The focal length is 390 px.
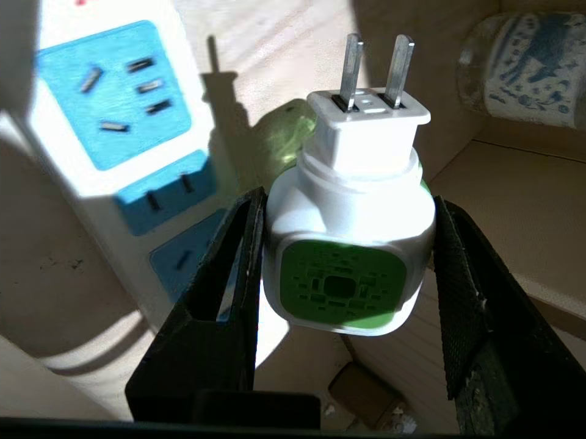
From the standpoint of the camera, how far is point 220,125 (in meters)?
0.17

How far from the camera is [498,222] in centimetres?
23.6

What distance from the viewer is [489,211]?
24.6 cm

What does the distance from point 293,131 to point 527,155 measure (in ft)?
0.61

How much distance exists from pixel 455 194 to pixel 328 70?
5.16 inches

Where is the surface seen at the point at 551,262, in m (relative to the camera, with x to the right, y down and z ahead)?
(0.140, 0.023, 0.203)

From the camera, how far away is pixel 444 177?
28.6 cm

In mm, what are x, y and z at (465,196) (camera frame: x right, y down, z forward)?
(119, -16, 263)

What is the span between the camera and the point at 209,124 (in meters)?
0.16

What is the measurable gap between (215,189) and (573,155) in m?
0.24

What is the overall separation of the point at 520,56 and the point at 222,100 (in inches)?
7.05

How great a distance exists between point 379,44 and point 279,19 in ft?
0.23

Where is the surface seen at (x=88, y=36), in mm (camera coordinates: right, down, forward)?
(-64, -58, 128)

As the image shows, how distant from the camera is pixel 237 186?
0.18 meters

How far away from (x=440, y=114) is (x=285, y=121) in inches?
5.43

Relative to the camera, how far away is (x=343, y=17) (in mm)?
198

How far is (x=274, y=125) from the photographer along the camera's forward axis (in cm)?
18.6

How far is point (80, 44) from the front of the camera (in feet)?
0.42
